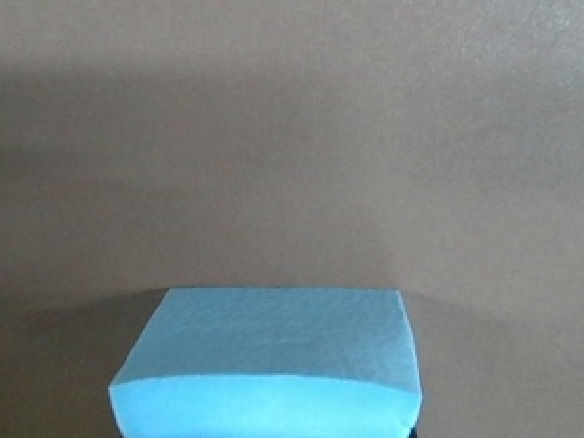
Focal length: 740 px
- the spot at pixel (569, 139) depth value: 18.3 centimetres
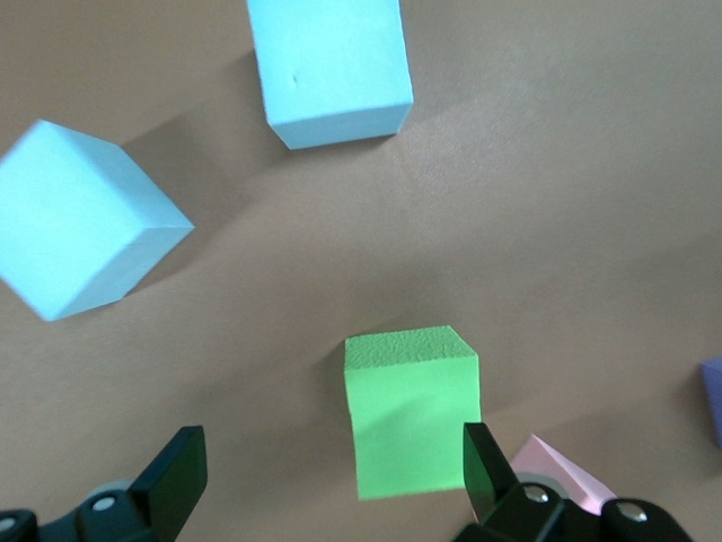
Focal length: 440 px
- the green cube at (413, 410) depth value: 19.3 centimetres
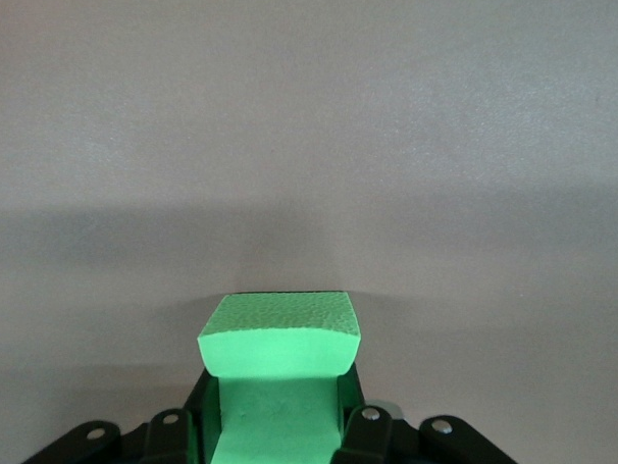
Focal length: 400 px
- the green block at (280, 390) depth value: 13.7 centimetres
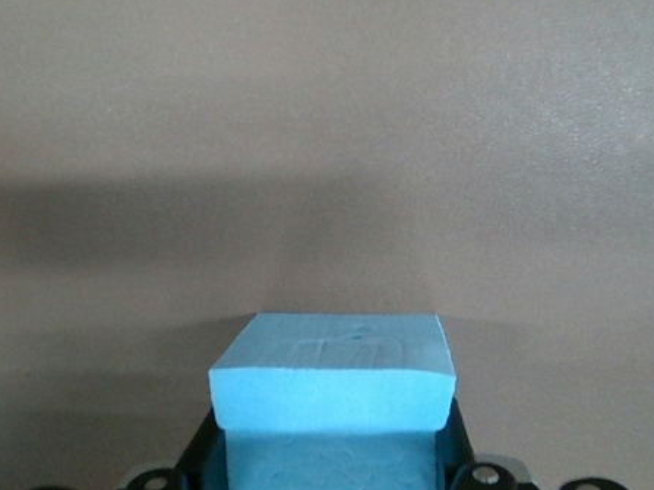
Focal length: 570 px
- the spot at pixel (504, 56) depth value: 17.6 centimetres
